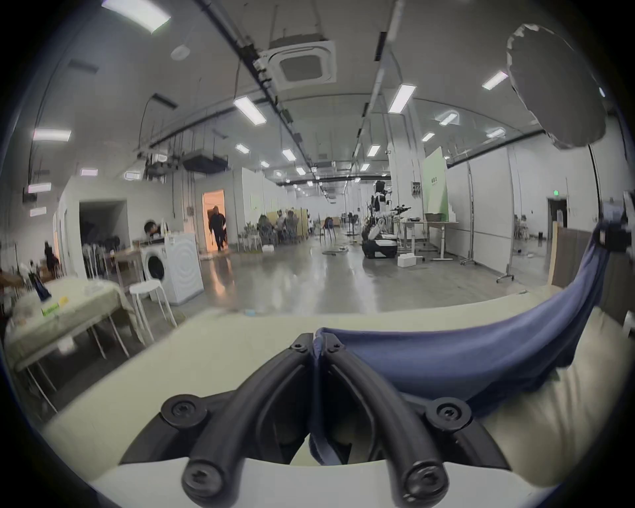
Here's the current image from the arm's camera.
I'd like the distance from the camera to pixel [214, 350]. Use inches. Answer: About 18.7 inches.
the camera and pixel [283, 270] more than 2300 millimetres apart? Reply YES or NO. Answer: YES.
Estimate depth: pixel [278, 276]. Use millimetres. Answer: About 2993 millimetres.
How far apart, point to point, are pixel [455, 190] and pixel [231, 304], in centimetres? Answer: About 417.5 centimetres.
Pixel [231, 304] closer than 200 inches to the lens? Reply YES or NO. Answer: YES.
